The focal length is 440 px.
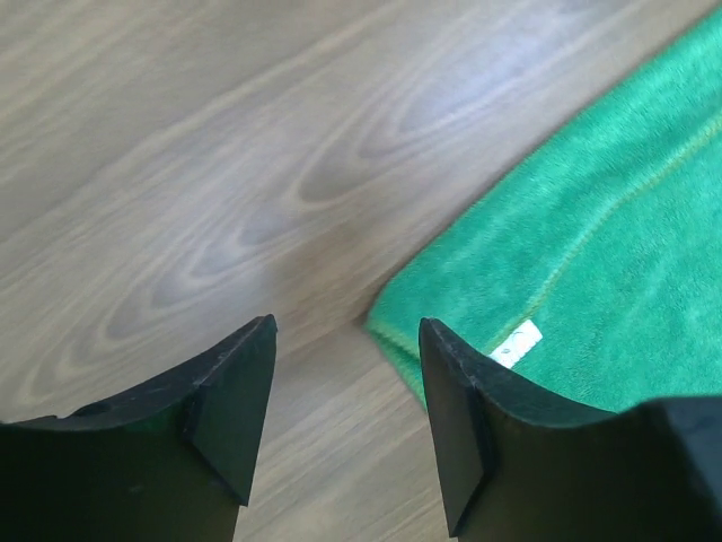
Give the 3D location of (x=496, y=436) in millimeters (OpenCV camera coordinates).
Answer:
(20, 23, 65)

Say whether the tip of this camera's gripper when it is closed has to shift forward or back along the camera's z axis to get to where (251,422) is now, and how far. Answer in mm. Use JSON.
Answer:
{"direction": "back", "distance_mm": 33}

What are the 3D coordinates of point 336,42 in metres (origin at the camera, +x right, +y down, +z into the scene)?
(-0.013, -0.107, 0.200)

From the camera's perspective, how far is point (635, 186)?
22.2cm

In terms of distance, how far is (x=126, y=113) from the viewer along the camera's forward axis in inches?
7.70

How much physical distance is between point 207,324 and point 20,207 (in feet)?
0.32

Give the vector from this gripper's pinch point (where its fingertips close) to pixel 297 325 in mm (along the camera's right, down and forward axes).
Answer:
(-27, 7, 66)

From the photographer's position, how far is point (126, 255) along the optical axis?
0.20m

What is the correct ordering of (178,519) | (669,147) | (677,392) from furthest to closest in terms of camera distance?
1. (677,392)
2. (669,147)
3. (178,519)

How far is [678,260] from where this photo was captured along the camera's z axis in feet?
0.76

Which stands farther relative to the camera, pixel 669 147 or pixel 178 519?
pixel 669 147

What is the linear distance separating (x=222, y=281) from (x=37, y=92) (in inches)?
4.48

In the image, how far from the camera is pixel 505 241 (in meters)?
0.22

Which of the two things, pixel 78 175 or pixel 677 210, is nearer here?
pixel 78 175

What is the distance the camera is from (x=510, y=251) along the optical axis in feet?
0.71

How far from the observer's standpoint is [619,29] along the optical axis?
21.2 centimetres

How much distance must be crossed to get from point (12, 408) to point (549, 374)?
266 millimetres

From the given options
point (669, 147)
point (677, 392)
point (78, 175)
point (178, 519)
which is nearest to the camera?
point (178, 519)

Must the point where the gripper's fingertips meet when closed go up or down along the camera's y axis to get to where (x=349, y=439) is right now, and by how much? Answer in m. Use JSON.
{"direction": "down", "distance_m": 0.067}

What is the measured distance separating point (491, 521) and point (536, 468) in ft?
0.09

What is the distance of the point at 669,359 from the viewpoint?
9.38 inches

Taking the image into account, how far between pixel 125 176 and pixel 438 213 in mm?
146

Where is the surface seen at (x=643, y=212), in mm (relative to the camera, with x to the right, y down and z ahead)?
(144, -33, 225)

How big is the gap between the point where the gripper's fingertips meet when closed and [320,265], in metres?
0.07

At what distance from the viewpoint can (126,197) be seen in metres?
0.20

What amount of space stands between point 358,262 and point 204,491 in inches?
5.59
